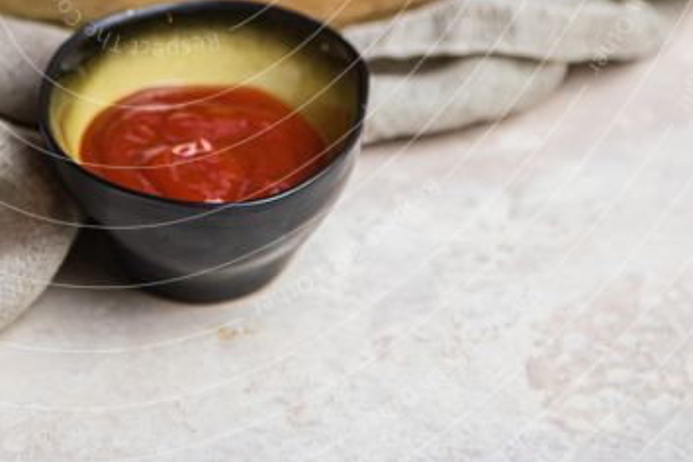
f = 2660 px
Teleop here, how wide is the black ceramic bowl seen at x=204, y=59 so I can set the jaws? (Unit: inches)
2.9 inches
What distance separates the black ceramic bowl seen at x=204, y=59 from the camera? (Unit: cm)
64.2 centimetres
